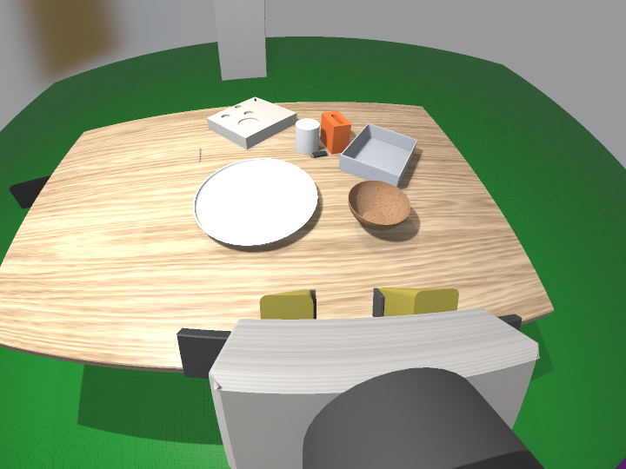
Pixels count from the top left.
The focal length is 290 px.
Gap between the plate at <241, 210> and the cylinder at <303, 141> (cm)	7.2
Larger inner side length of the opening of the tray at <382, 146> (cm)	16.7
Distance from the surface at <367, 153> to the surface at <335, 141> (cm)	8.7
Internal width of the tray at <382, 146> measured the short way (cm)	12.7
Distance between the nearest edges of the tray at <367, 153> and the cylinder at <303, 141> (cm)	7.3
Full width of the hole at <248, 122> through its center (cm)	5.4
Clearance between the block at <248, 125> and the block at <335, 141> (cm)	9.7
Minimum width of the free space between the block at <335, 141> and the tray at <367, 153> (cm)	1.1
